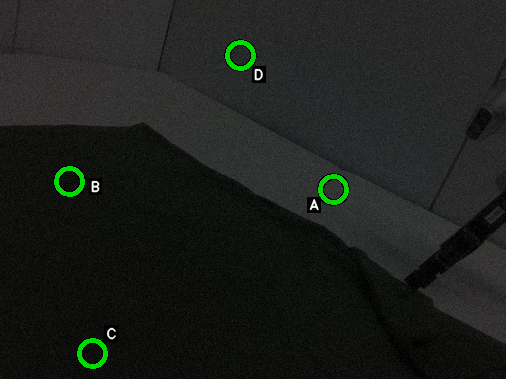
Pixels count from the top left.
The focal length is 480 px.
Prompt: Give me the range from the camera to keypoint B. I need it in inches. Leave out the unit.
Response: 21.1

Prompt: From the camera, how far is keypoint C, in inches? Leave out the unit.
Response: 12.8

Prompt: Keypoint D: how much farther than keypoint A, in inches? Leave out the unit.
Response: 10.7

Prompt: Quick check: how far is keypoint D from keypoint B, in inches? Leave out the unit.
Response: 26.3

